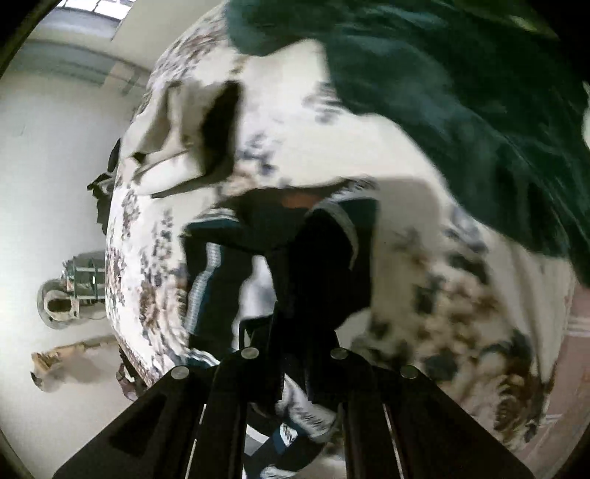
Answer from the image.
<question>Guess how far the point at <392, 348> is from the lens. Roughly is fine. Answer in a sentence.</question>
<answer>It's 8 inches away.</answer>
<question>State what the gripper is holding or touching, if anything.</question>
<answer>The gripper is touching a dark piece of fabric with light stripes.</answer>
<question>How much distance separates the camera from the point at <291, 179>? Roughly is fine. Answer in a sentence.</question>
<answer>The depth is 10 inches.</answer>
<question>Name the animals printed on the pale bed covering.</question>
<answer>None; the print is floral.</answer>
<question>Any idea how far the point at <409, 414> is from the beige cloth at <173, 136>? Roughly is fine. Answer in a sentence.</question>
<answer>They're about 15 inches apart.</answer>
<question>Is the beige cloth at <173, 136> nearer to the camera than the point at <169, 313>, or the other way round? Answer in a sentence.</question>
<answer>That's the beige cloth at <173, 136>.</answer>
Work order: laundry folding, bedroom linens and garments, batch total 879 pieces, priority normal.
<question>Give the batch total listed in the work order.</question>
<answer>879 pieces</answer>
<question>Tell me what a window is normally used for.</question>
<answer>Letting in light and air</answer>
